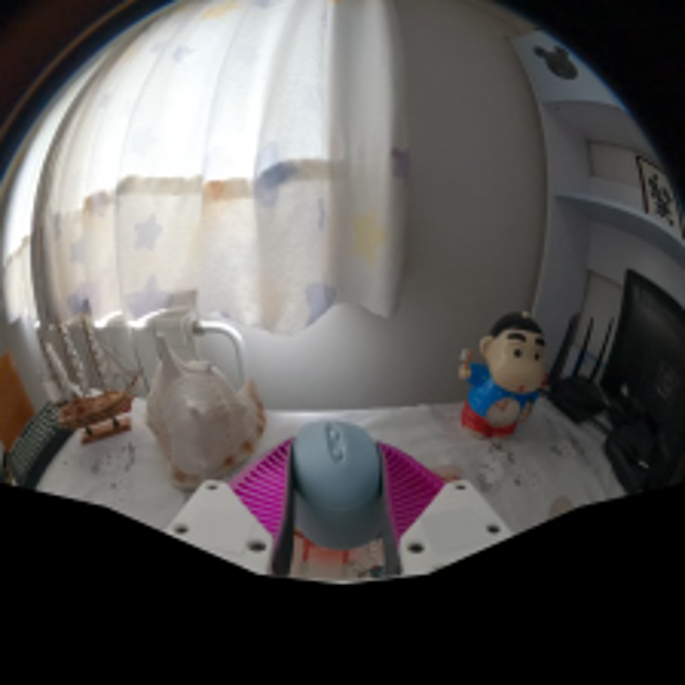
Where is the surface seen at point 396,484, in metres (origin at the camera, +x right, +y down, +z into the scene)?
(0.023, 0.061, 0.101)

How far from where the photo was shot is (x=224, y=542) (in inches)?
2.28

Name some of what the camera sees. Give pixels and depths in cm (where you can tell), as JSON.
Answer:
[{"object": "conch shell", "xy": [203, 399], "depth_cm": 29.2}, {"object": "white curtain", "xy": [276, 185], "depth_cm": 38.2}, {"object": "light tabletop", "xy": [429, 438], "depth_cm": 41.3}, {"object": "dark monitor", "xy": [652, 353]}, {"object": "cartoon boy figurine", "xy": [506, 374], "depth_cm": 34.7}, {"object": "pale blue-grey computer mouse", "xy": [337, 475]}]

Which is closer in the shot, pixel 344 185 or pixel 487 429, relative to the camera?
pixel 487 429

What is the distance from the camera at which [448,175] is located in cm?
48.6

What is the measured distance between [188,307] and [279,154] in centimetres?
41.0

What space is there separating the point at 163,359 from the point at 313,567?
31.1cm

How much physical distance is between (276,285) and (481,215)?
1.645 ft

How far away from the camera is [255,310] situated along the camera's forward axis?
51.9 centimetres

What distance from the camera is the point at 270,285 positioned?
18.51 inches

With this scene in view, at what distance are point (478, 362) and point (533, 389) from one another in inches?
4.54

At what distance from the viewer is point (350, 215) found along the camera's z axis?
52.3cm

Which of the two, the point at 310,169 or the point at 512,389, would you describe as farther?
the point at 310,169

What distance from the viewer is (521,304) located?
0.642m

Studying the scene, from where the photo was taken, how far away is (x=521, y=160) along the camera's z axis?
45.2 cm

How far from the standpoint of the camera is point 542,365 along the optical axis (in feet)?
1.066

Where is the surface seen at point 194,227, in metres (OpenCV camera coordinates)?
(-0.340, -0.260, 0.502)

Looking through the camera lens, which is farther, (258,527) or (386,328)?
(386,328)
